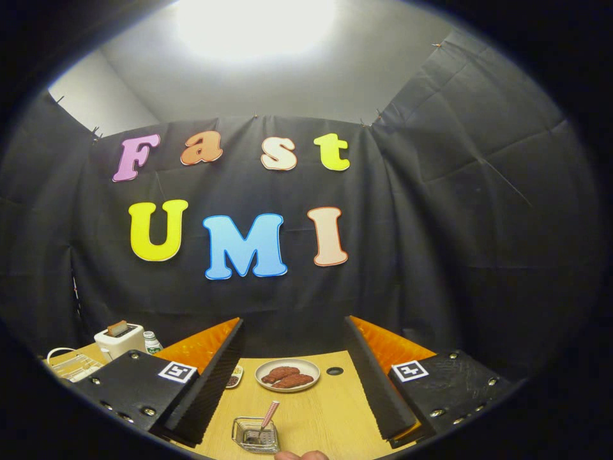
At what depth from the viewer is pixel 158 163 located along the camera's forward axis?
0.806 meters

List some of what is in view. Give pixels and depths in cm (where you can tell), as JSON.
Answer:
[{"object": "wooden table", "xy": [324, 415]}, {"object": "white toaster", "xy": [119, 338]}, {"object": "small dish", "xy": [234, 377]}, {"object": "white wire dish rack", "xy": [75, 365]}, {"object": "pale plate", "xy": [287, 374], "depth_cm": 49.4}, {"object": "small wire basket", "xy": [256, 436]}]

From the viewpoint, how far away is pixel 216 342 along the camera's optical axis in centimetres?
9.7

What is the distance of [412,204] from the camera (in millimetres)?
889

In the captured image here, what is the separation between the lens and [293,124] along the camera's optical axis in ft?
3.479

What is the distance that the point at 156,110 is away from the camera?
145.3 centimetres

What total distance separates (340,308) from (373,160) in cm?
89.7

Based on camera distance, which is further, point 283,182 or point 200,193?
point 283,182

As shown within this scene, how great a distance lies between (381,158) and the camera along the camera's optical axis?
106.0 centimetres

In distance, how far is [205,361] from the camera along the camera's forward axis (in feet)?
0.247

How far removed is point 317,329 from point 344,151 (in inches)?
41.29

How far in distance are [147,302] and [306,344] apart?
2.437 feet

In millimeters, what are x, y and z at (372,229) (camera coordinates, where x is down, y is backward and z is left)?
(-4, -972, -318)

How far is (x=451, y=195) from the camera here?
653 mm

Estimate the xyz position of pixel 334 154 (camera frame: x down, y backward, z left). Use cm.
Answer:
(-46.4, -105.5, -15.1)

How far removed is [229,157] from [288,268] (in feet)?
2.170

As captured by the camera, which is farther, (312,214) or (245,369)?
(312,214)

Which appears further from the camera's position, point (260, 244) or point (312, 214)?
point (312, 214)
